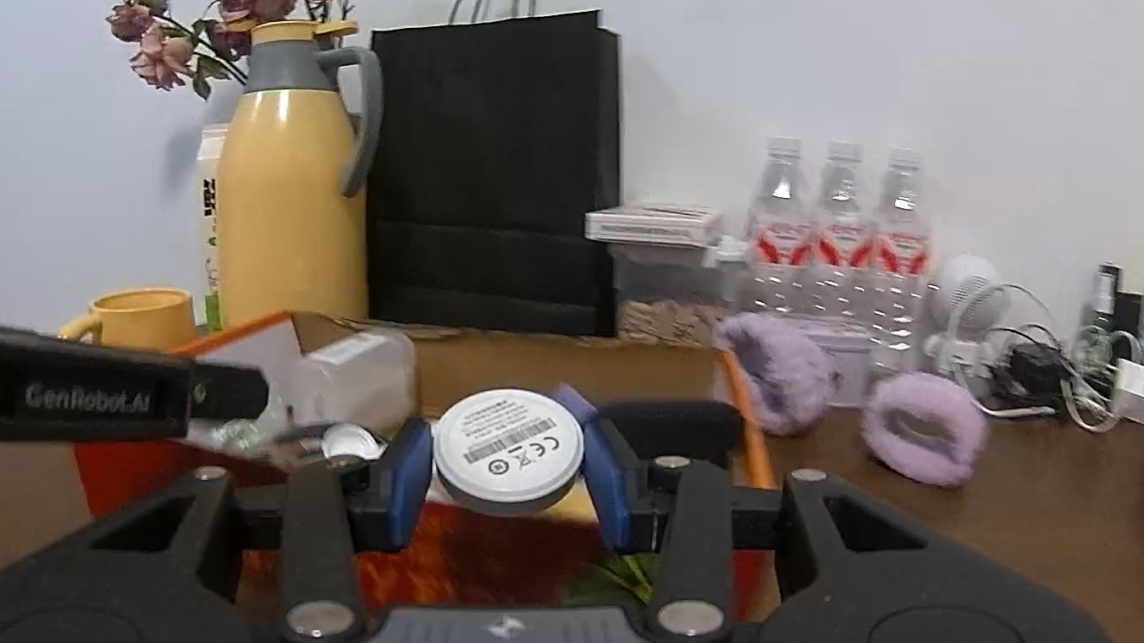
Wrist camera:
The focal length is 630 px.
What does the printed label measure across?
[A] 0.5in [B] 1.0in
[B]
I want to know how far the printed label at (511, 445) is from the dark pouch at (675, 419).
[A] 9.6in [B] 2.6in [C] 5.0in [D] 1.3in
[C]
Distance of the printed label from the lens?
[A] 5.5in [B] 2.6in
[A]
